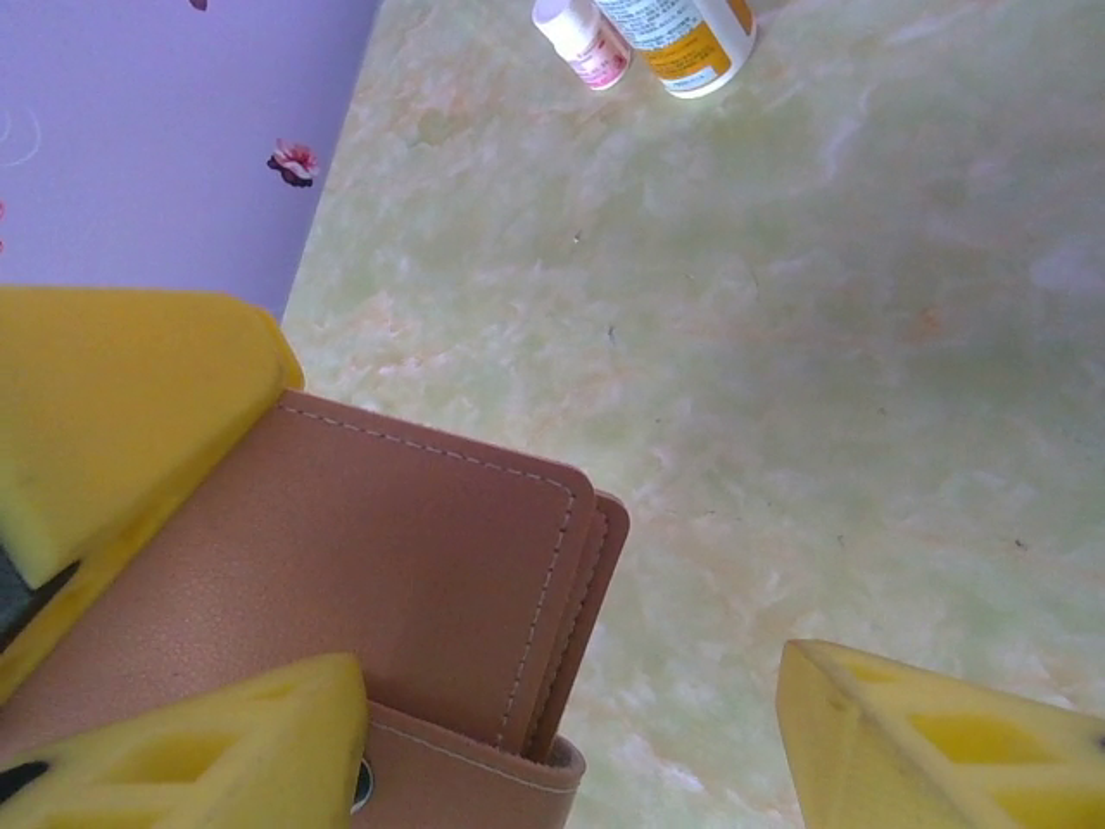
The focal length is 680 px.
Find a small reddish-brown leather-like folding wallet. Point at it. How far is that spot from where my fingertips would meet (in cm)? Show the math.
Where the fingertips would meet: pixel (569, 679), depth ≈ 9.3 cm
Small reddish-brown leather-like folding wallet: pixel (451, 560), depth ≈ 9.3 cm
Forward = object depth − fingertip depth = 9.3 − 9.3 = 0.0 cm
Right of the fingertips ≈ -1.6 cm
Down from the fingertips ≈ -1.6 cm
Straight-line distance = √(forward² + right² + down²) = √(0.0² + (-1.6)² + (-1.6)²) = 2.3 cm
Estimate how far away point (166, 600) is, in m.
0.093
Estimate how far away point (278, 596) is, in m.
0.093
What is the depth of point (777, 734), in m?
0.236
